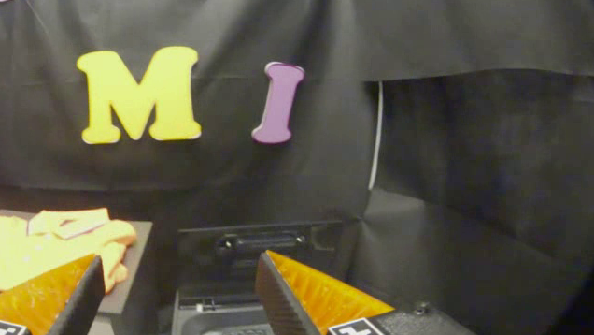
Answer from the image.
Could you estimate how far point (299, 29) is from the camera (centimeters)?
Depth: 89.6 centimeters.
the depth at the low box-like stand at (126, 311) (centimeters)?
It's 29.5 centimeters away.
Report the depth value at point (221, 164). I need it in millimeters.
About 924 millimeters.
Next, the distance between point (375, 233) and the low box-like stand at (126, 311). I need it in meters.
It's about 0.876 meters.
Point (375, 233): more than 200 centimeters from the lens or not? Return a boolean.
false
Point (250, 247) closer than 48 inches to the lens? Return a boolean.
true
